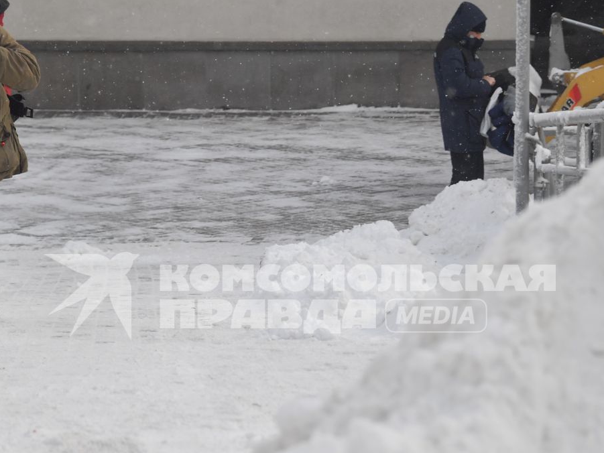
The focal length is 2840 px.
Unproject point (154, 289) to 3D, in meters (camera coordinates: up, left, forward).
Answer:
(-0.33, 0.77, 14.91)

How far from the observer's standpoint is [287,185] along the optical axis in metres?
23.3

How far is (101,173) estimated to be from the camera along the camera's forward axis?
25.1 m

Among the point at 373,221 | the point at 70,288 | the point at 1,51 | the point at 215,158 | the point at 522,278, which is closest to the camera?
the point at 522,278

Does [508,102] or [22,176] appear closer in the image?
[508,102]

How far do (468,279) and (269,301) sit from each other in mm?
7274

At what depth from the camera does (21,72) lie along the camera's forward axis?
41.0ft

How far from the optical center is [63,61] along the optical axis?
35.7 metres

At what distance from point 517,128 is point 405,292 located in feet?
7.74

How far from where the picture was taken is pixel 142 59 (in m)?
35.7

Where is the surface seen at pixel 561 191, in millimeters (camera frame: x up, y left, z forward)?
(186, -1373, 15058)

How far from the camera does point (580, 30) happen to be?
32382 mm

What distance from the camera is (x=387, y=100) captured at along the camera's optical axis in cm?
3555

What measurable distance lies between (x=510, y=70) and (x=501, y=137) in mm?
494

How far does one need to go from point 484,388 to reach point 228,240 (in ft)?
41.2

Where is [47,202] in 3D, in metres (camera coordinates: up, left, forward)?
(0.19, 1.94, 21.67)

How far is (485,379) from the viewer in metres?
5.57

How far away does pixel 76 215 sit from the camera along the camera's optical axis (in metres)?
20.3

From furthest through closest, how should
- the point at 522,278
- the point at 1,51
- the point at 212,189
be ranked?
the point at 212,189, the point at 1,51, the point at 522,278

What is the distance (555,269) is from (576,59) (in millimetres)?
26354

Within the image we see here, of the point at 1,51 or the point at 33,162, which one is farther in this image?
the point at 33,162

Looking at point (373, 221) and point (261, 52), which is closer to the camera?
point (373, 221)

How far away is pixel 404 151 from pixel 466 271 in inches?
823
